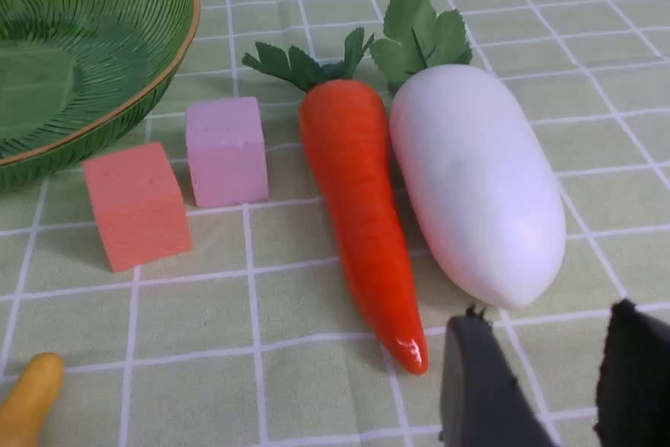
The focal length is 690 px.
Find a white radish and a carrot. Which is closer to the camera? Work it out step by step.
White radish: at (483, 183), depth ≈ 27.3 cm
Carrot: at (341, 109), depth ≈ 33.3 cm
Depths: 27.3 < 33.3
Answer: white radish
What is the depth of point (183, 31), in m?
0.383
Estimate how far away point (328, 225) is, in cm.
32.9
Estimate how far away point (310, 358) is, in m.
0.276
